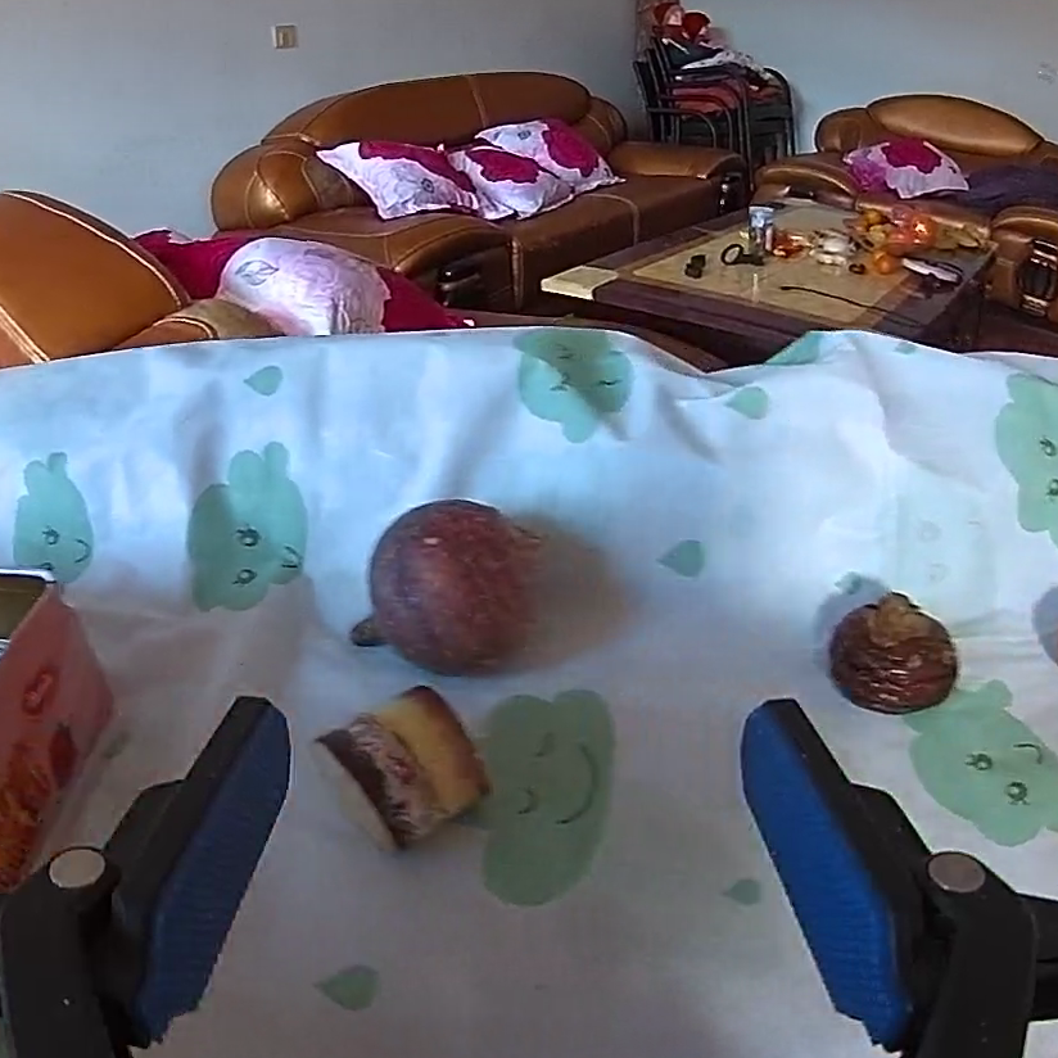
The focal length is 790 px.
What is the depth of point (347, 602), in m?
0.254
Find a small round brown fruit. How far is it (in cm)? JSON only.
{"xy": [455, 572], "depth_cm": 20.7}
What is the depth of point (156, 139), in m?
2.176
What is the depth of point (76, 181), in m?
2.014
